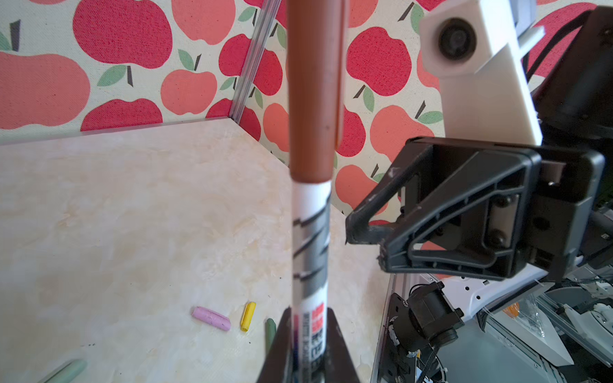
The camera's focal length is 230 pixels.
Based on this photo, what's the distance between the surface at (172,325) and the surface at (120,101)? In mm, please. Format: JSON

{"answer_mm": 492}

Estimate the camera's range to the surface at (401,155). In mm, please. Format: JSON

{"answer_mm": 155}

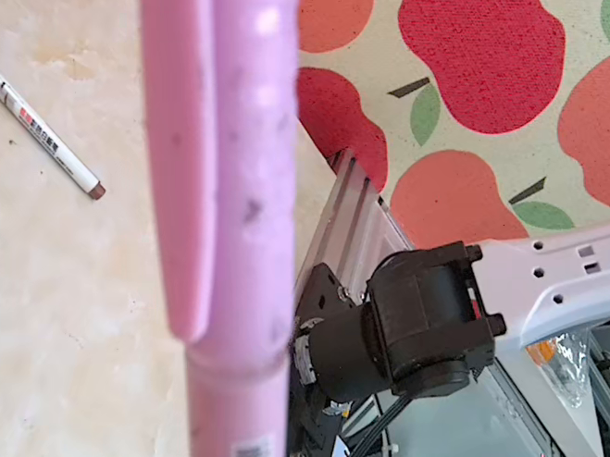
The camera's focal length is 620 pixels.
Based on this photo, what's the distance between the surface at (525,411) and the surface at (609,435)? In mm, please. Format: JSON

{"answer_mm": 462}

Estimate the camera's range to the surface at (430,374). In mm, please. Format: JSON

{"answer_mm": 417}

